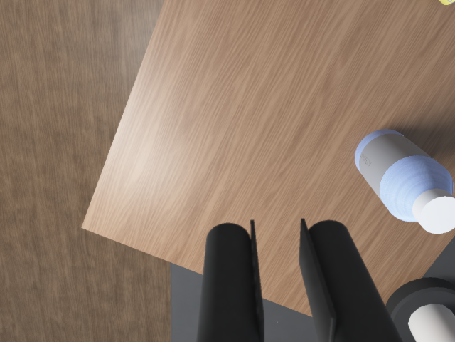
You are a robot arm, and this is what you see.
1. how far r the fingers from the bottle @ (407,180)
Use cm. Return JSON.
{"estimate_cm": 23.8}
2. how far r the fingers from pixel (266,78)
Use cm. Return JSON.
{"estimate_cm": 29.1}
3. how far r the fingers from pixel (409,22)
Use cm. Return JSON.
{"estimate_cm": 32.6}
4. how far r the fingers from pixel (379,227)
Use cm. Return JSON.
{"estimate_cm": 36.4}
